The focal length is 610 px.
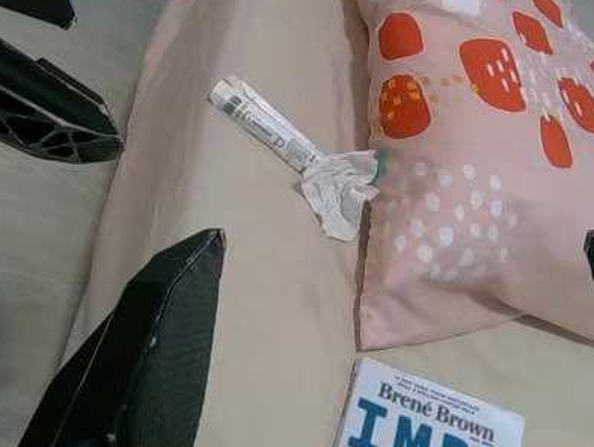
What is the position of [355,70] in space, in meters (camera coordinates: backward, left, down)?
(-0.705, -0.067, -0.175)

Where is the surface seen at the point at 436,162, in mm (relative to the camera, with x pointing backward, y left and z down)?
(-553, -126, -54)

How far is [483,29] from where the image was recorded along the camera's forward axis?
0.632m

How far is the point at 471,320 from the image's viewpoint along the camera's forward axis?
610 mm

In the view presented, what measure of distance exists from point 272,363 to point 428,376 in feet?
0.508

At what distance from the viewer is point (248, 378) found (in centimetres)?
47.7

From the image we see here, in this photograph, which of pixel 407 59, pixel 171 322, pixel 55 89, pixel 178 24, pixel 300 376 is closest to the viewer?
pixel 171 322

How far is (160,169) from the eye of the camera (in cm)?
58.6

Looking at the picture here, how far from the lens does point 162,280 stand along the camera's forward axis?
0.299ft

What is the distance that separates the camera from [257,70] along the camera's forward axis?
2.079ft

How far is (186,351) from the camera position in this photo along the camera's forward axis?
0.095 metres

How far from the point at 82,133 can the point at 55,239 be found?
0.766 meters

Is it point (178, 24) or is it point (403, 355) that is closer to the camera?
point (403, 355)

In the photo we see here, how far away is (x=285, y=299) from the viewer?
0.526 metres

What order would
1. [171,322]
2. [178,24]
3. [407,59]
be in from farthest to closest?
[178,24] > [407,59] > [171,322]

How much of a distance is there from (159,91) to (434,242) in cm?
37.3

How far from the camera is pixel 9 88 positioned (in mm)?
185

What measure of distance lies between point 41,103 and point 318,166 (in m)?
0.410

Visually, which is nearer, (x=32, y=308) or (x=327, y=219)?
(x=327, y=219)

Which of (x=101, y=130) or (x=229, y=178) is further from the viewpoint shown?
(x=229, y=178)

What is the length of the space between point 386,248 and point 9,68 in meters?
0.400

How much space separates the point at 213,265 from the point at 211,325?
0.034 ft

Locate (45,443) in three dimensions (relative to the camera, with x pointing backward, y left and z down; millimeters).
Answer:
(-71, 26, 23)
